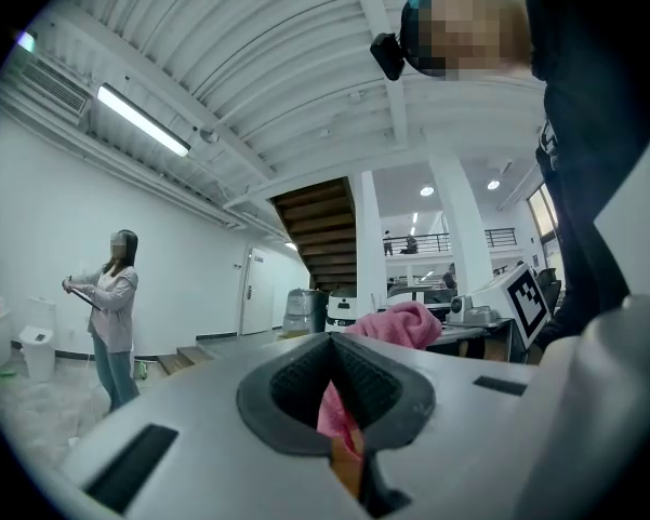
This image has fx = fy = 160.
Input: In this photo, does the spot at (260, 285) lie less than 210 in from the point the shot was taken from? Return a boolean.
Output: True
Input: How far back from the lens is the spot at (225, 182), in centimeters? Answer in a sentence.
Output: The estimated depth of the spot at (225, 182) from the camera is 219.9 cm.
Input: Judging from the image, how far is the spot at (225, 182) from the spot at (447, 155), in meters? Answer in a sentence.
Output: As the crow flies, the spot at (225, 182) to the spot at (447, 155) is 2.950 m.
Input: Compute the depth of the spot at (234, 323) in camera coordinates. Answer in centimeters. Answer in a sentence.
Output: In this image, the depth of the spot at (234, 323) is roughly 316.0 cm.
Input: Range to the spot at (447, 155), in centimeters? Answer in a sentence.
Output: Looking through the camera, the spot at (447, 155) is about 114.5 cm away.
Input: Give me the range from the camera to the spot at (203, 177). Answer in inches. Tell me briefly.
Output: The spot at (203, 177) is at a depth of 81.7 in.
